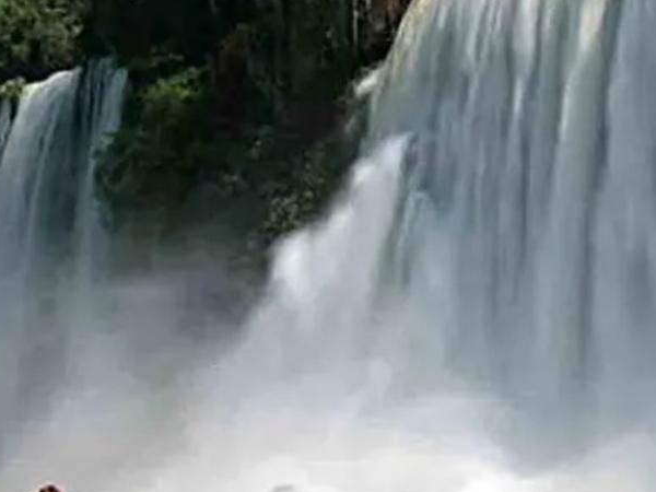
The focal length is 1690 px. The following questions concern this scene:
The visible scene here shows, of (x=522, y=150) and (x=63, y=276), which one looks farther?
(x=63, y=276)

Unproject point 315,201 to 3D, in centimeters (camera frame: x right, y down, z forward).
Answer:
(-26, -92, 3519)

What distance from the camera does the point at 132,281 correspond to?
4004 centimetres

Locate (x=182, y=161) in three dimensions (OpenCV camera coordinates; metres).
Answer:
(-3.30, -1.91, 38.23)

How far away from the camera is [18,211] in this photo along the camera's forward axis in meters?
42.6

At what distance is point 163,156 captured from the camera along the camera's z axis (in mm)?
38350

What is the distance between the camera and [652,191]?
27328 millimetres

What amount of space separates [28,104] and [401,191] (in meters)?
14.3

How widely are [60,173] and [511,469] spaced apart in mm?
19898

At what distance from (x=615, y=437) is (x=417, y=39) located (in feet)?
38.4

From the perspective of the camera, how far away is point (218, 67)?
128ft

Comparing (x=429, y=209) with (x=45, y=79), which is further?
(x=45, y=79)

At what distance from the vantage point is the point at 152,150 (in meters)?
38.4

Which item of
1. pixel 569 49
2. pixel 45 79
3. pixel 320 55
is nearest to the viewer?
pixel 569 49

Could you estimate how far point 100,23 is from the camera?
4263 cm

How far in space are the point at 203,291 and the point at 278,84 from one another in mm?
5016

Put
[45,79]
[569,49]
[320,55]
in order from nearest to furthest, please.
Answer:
[569,49] < [320,55] < [45,79]

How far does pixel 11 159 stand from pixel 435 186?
48.5ft

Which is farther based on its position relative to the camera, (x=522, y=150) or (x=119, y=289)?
(x=119, y=289)

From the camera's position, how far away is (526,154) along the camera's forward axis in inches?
1201

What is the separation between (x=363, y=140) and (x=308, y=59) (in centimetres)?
296

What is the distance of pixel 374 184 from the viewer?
111 ft

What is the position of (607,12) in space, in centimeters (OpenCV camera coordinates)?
(477, -399, 2917)
